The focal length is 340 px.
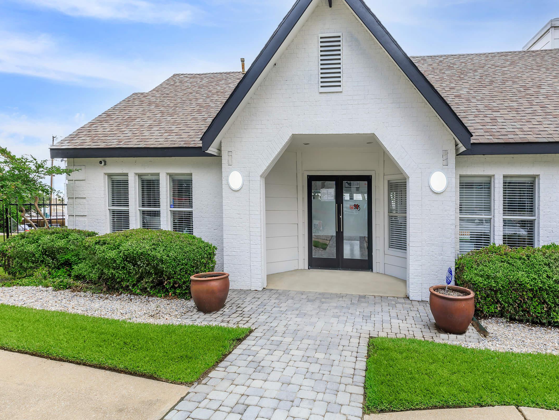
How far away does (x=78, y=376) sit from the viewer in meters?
3.81

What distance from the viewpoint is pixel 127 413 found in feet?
10.3

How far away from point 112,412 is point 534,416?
381 cm

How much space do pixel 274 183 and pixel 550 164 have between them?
602 centimetres

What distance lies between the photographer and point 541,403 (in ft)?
10.2

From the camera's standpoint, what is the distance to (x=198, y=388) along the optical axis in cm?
353

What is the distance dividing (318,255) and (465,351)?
17.4ft

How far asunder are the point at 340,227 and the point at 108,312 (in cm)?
568

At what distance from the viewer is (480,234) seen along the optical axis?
23.5 feet

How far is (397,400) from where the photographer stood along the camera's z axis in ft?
10.6

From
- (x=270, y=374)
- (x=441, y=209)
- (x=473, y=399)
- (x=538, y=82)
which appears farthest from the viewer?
(x=538, y=82)

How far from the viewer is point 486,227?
713 centimetres

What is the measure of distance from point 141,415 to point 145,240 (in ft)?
13.8

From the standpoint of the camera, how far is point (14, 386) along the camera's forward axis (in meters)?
3.65

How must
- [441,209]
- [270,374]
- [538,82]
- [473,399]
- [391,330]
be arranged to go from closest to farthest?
[473,399], [270,374], [391,330], [441,209], [538,82]

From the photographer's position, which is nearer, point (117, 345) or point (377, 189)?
point (117, 345)

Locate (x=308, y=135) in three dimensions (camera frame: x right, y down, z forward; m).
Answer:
(0.60, -1.56, 7.03)

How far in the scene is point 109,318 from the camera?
568 centimetres

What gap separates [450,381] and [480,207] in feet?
15.8

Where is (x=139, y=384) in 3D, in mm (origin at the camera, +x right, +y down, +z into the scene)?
(-1472, 1834, 3615)

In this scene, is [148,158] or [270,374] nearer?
[270,374]

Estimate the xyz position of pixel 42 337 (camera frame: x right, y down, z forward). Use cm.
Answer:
(-322, 173, 474)

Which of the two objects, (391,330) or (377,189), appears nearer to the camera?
(391,330)
